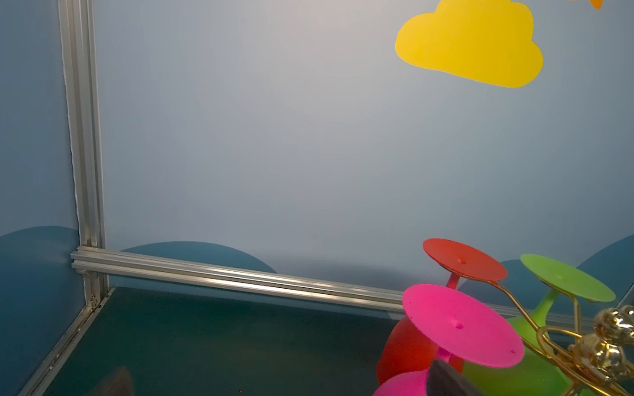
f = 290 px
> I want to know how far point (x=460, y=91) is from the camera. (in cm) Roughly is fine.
Somewhere near 54 centimeters.
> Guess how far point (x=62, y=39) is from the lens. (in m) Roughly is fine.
It's about 0.38 meters away.
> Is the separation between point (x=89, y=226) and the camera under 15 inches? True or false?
false
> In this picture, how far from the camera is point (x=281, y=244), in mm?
582 millimeters, roughly.
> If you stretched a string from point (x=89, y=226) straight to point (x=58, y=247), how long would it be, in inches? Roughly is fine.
Around 2 inches.
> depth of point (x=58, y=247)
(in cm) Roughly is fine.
43 centimeters, roughly.
